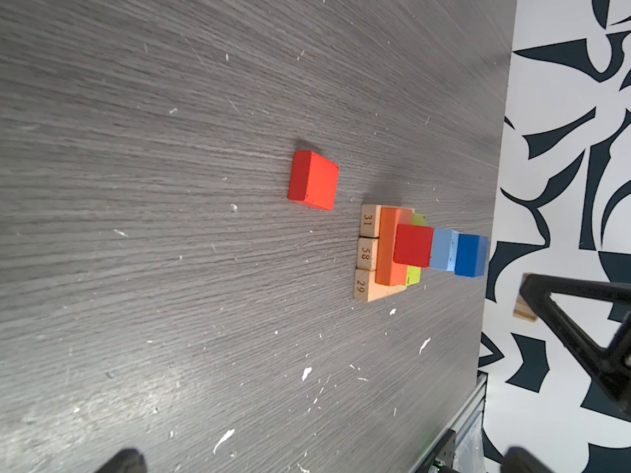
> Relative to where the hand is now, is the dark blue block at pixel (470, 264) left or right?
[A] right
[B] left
[A] right
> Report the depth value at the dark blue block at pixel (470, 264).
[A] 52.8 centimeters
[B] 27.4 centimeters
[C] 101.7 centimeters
[B] 27.4 centimeters
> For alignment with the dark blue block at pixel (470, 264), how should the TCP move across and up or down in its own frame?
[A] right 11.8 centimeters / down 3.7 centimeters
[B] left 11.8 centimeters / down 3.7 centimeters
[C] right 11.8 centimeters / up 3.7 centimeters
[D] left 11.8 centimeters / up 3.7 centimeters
[A] right 11.8 centimeters / down 3.7 centimeters
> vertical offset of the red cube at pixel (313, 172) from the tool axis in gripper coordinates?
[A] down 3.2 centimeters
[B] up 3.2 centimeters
[B] up 3.2 centimeters
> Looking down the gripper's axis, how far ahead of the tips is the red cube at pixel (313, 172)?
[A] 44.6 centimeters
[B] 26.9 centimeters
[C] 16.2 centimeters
[C] 16.2 centimeters
